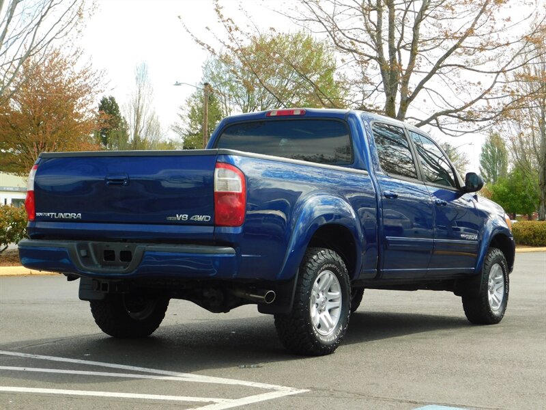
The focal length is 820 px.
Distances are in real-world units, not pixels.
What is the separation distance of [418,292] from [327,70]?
10.5 metres

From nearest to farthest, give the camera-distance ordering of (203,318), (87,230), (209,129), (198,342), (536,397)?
1. (536,397)
2. (87,230)
3. (198,342)
4. (203,318)
5. (209,129)

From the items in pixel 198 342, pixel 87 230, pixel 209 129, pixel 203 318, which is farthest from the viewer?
pixel 209 129

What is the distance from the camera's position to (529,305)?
1127 centimetres

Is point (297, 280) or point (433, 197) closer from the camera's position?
point (297, 280)

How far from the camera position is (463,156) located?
234ft

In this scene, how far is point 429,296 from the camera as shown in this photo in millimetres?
12797

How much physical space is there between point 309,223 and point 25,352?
2.56 metres

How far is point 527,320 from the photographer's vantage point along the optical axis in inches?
374

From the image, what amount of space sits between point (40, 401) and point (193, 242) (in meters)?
1.56

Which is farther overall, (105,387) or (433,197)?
(433,197)

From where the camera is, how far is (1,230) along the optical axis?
17750 millimetres

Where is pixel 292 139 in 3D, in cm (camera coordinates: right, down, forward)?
(19, -63, 781)

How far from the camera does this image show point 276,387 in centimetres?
531

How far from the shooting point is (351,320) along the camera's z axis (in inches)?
372

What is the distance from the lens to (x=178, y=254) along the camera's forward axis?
5730 millimetres

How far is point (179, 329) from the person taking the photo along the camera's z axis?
835 centimetres

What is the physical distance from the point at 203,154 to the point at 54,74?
30.7 meters

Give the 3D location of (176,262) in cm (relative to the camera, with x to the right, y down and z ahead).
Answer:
(-68, 40, 574)

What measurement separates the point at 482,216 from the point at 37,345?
496 centimetres

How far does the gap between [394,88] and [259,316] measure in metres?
13.7

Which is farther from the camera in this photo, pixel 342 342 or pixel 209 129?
pixel 209 129

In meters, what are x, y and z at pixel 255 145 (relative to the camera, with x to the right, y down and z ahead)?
(-0.17, -0.58, 8.02)
